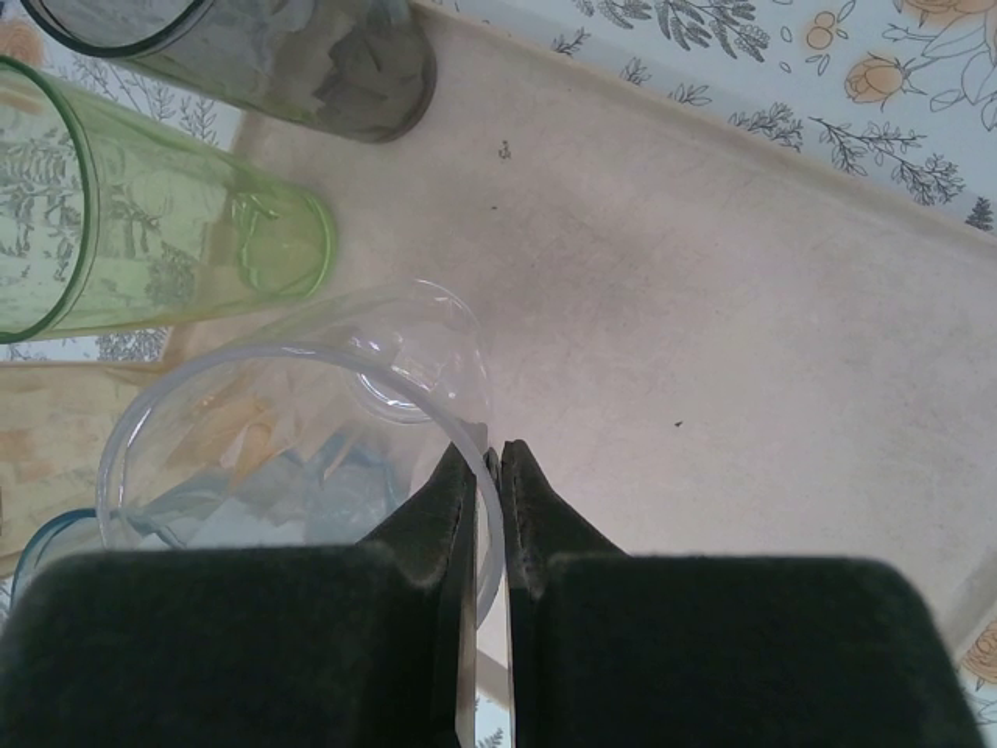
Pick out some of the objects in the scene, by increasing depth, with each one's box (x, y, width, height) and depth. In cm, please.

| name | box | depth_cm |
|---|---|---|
| green transparent cup | [0, 56, 335, 287] | 17.4 |
| beige tray | [240, 12, 757, 639] | 25.4 |

